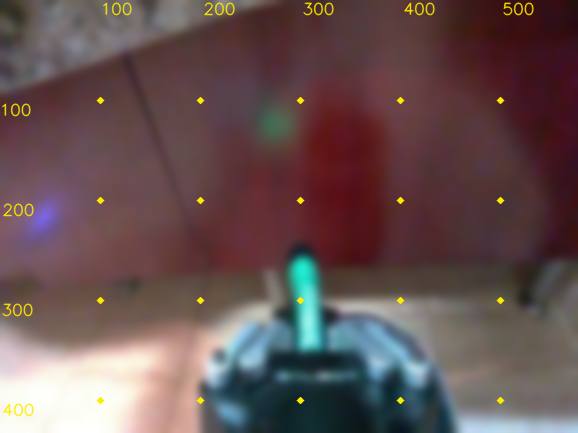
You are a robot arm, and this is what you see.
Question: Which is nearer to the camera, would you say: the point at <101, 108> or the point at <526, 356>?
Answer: Looks like the point at <101, 108>.

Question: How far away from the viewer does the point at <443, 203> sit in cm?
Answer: It's about 48 centimeters away.

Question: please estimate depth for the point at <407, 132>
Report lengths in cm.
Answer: About 42 centimeters.

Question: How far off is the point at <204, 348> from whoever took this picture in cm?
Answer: The camera is 75 centimeters from the point at <204, 348>.

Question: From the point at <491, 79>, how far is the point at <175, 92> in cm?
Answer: The distance is about 43 centimeters.

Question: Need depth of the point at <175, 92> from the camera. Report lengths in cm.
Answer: It's 43 centimeters away.

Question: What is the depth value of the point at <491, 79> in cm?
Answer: That's 38 centimeters.

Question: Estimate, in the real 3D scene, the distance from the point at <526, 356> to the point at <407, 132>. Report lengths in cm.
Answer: It comes to 50 centimeters.

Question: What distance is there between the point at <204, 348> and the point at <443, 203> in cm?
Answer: Somewhere around 61 centimeters.

